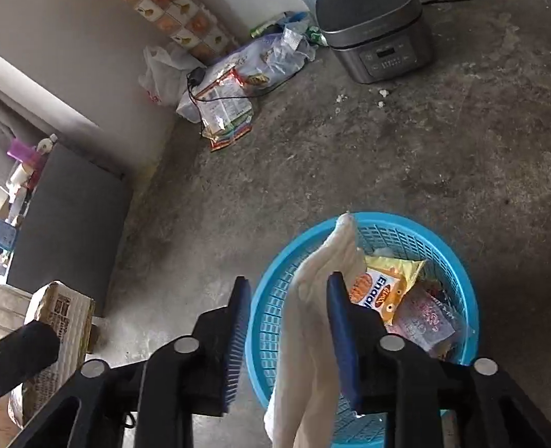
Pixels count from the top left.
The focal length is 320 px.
Prompt: What depth would a depth sensor at the camera report for pixel [16, 157]? In inches, please. Leave out the unit.
Response: 33.7

Prompt: Are the camera and pixel [173, 195] more than 100in apart? Write 1 for yes and 0 for no.
Response: 0

Prompt: Which is at a greater distance from the camera, pixel [486, 187] or pixel [123, 17]?
Response: pixel [123, 17]

Prompt: Okay, pixel [392, 33] versus pixel [184, 103]: which one's closer to the camera?
Response: pixel [392, 33]

